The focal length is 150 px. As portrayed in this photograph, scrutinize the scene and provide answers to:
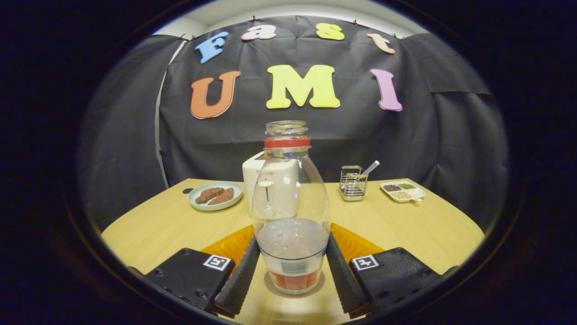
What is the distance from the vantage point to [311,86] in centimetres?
59.9

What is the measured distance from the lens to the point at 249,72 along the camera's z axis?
1.966 feet

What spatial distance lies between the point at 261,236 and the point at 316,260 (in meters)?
0.05

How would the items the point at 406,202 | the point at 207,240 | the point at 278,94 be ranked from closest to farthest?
the point at 207,240, the point at 406,202, the point at 278,94

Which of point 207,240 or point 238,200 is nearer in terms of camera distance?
point 207,240

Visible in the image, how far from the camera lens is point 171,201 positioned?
411 millimetres

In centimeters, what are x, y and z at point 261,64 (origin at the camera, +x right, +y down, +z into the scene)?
(-16.9, -63.2, 58.6)

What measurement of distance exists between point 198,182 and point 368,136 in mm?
876

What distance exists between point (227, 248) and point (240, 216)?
282mm

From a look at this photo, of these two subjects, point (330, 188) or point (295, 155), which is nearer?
point (295, 155)

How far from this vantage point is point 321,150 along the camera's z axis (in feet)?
2.15

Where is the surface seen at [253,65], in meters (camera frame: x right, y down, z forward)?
(-0.214, -0.631, 0.589)

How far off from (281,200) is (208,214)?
0.37 m

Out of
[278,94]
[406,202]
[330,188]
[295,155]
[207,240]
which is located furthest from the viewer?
[278,94]

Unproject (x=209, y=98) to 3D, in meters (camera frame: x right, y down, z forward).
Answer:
(-0.461, -0.438, 0.635)

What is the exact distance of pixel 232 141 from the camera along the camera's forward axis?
66.8cm

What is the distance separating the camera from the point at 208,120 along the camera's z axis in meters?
0.66

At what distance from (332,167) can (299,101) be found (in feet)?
1.25

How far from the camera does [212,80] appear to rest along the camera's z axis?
61.2 cm

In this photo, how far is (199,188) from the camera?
1.574 ft

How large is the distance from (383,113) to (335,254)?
2.512ft

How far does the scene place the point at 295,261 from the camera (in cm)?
9.0

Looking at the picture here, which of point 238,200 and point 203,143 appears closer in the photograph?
point 238,200
